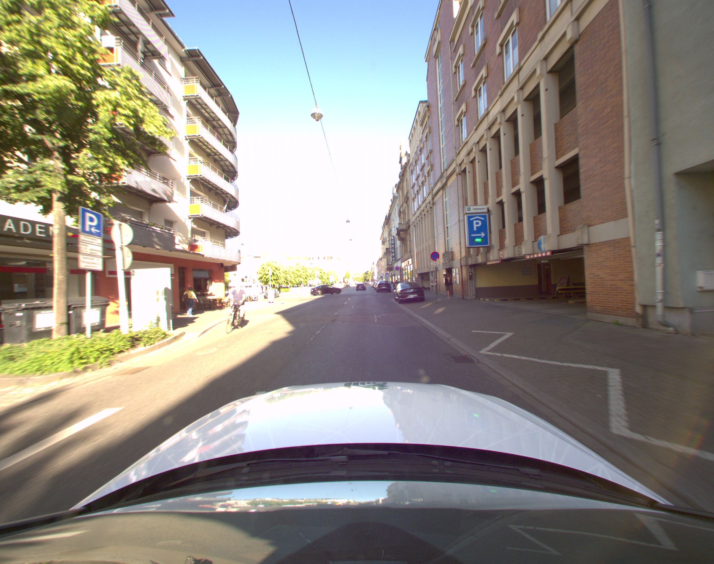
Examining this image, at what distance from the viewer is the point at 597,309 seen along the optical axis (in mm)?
7412

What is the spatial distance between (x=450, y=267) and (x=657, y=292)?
13.8 meters

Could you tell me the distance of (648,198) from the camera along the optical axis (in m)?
5.77

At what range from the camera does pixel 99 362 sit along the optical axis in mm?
5758

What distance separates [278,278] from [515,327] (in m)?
52.6

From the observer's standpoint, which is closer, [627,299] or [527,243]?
[627,299]

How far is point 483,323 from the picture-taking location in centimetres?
860

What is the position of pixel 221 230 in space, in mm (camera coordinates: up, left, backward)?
(4298, 12298, -23297)

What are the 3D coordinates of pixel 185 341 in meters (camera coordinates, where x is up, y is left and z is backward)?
(-1.93, 5.67, -8.57)

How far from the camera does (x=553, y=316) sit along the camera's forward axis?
8.63 m

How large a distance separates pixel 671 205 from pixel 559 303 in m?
6.99

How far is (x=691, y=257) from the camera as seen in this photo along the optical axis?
210 inches

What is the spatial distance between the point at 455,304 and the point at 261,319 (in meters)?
10.4

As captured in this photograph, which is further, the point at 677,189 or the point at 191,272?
the point at 191,272

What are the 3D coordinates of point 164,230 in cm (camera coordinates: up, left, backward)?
(276, 1106, -1498)

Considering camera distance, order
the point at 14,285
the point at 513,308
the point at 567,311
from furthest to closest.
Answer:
the point at 14,285, the point at 513,308, the point at 567,311

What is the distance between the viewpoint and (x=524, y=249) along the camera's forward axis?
10.2 metres

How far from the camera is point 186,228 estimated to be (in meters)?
18.8

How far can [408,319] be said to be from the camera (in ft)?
36.6

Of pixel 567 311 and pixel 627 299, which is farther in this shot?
pixel 567 311

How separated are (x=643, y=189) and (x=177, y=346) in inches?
491

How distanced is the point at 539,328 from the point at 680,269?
281 cm

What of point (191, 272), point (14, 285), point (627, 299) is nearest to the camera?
point (627, 299)
